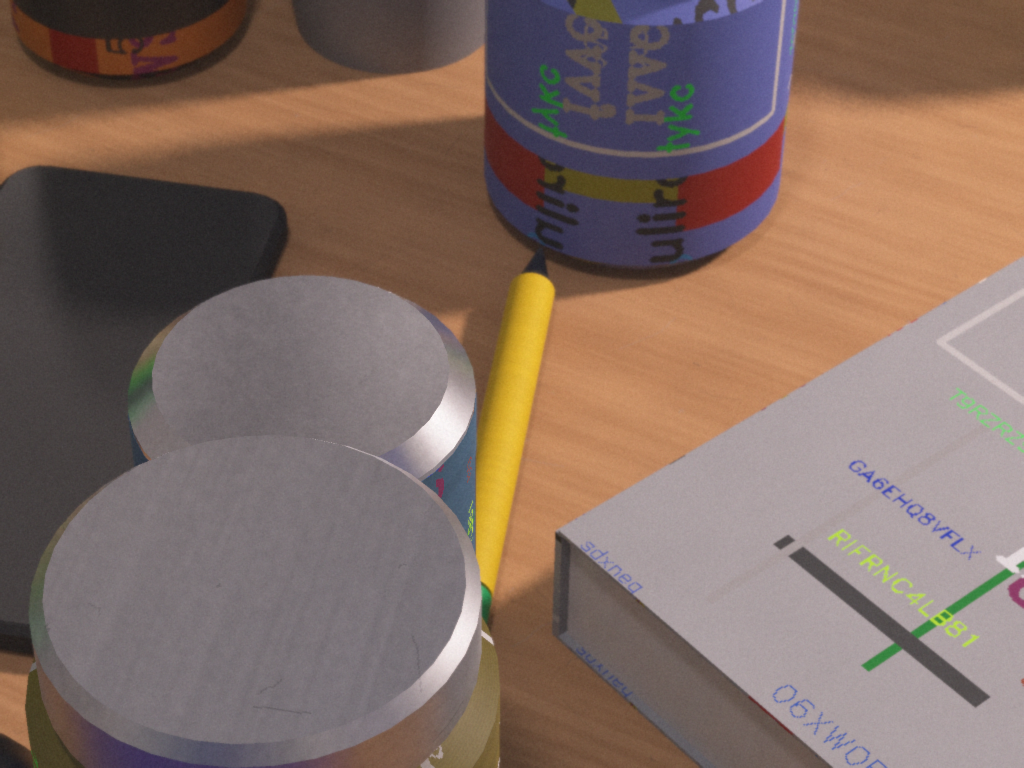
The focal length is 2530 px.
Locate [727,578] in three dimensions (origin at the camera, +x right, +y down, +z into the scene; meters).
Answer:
(0.042, 0.038, 0.493)

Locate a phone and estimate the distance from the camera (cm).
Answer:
(93, 329), 58.1 cm

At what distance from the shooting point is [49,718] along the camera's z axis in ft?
1.070

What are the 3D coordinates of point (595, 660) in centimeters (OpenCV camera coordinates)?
(1.7, 5.7, 51.8)

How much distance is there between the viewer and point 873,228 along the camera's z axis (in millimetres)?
625

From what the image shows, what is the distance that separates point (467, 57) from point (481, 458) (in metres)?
0.165

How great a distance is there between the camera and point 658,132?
577 millimetres

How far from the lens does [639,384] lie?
0.581 meters

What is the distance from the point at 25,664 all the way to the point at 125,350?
0.291 ft

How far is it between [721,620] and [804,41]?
0.245 metres

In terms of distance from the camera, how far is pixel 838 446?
521 millimetres

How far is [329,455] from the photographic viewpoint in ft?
1.129

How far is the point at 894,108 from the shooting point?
2.172 feet

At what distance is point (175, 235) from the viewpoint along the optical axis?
0.607m

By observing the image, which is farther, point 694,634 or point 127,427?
point 127,427

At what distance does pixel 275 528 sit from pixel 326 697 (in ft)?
0.099

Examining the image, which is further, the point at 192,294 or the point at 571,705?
the point at 192,294
